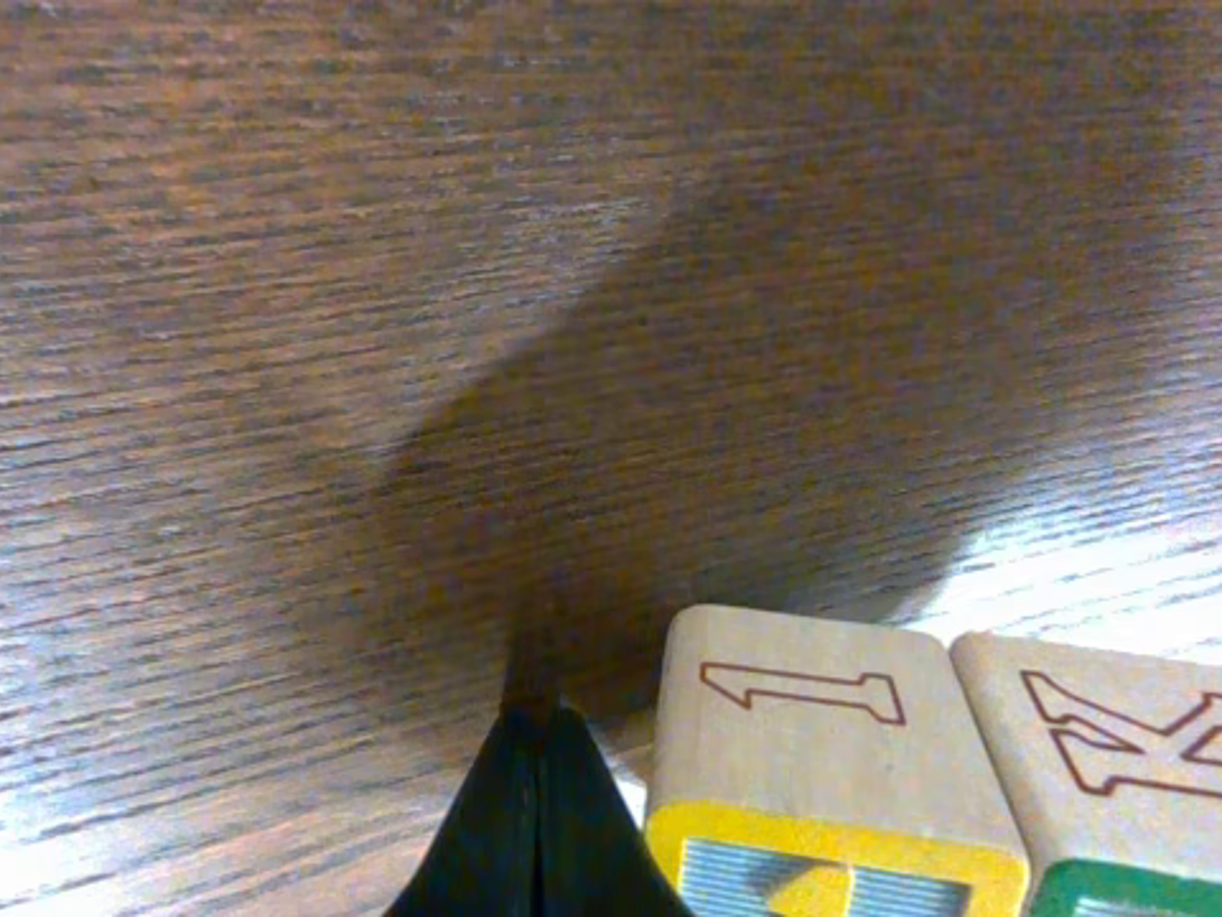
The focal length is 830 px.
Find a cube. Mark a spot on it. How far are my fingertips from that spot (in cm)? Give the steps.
Where the fingertips would meet: at (540, 753), depth ≈ 9.5 cm
Cube: at (826, 798), depth ≈ 7.3 cm
Ahead = object depth - fingertip depth = 7.3 - 9.5 = -2.2 cm
Right of the fingertips ≈ 2.6 cm
Down from the fingertips ≈ -0.4 cm
Distance = sqrt(ahead^2 + right^2 + down^2) = sqrt((-2.2)^2 + 2.6^2 + (-0.4)^2) = 3.4 cm
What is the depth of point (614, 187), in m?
0.077
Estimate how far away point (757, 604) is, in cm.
10.0
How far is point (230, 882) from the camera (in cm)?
9.3
